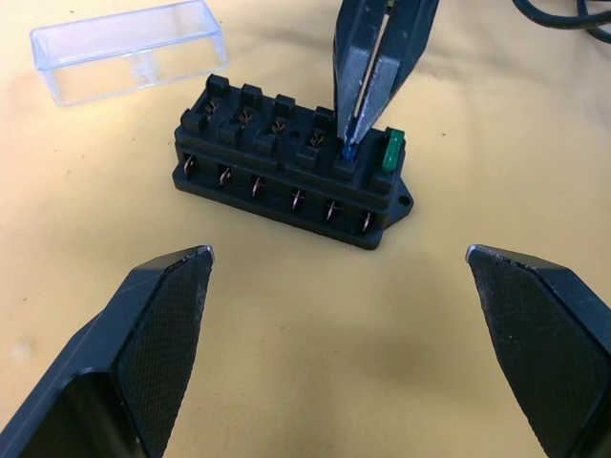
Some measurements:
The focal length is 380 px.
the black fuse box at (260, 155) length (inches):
4
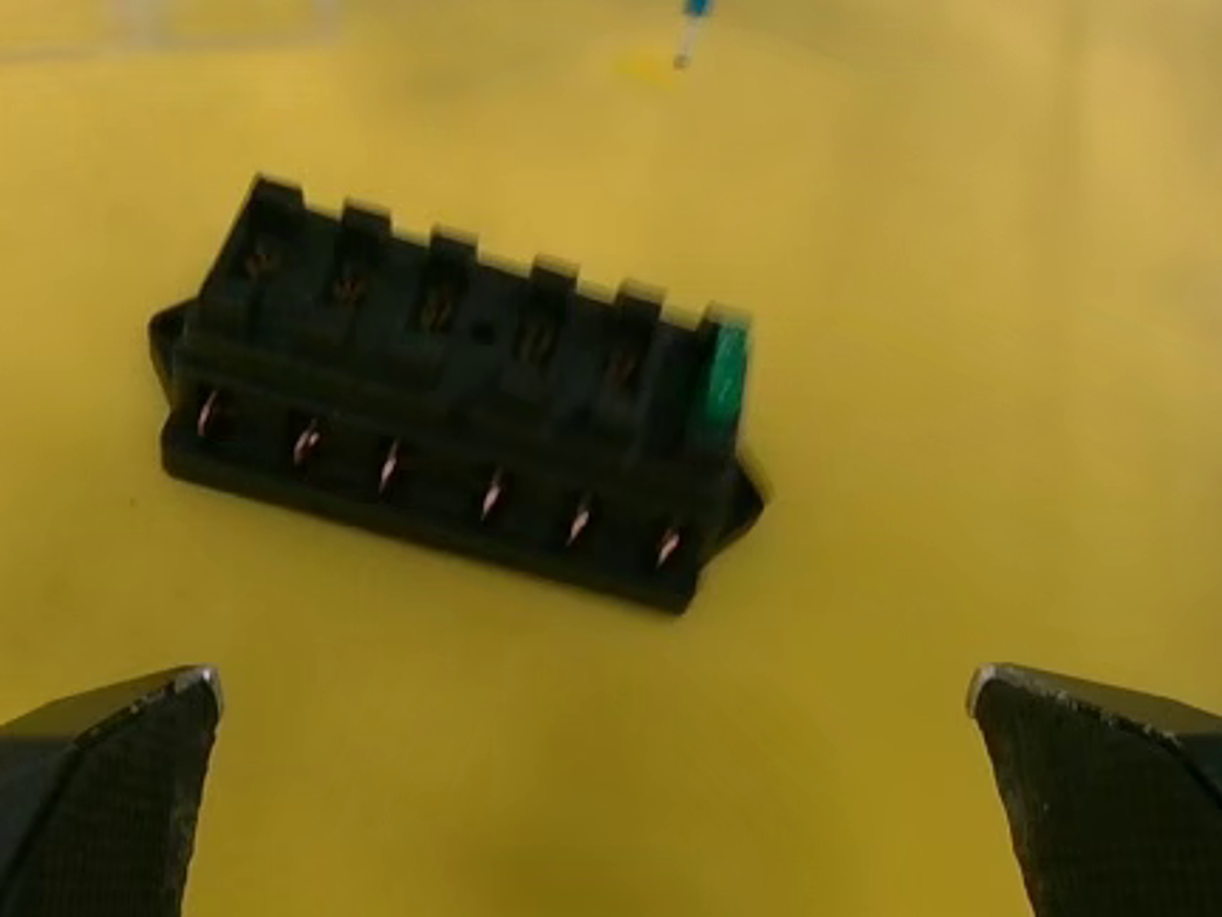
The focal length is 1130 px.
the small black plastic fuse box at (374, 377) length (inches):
4
